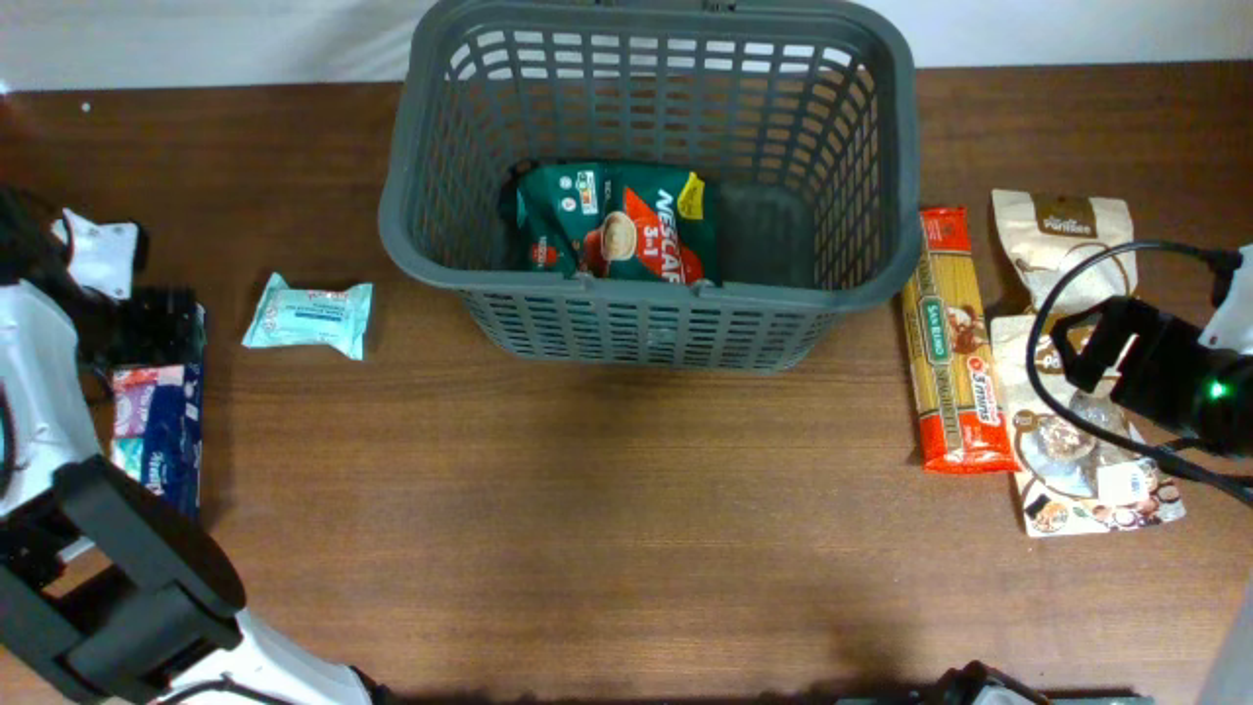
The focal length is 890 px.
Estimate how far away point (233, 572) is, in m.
0.530
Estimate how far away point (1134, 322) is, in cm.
58.5
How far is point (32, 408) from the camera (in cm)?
49.0
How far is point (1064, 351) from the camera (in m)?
0.631
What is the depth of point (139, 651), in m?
0.476
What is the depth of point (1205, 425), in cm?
54.4
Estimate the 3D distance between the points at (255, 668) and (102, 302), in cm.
33.0
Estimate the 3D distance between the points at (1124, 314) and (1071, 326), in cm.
6.0
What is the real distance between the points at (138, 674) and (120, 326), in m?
0.336
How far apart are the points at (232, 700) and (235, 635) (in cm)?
7.0
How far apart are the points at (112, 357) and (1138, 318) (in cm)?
76.9
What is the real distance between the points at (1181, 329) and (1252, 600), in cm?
19.8
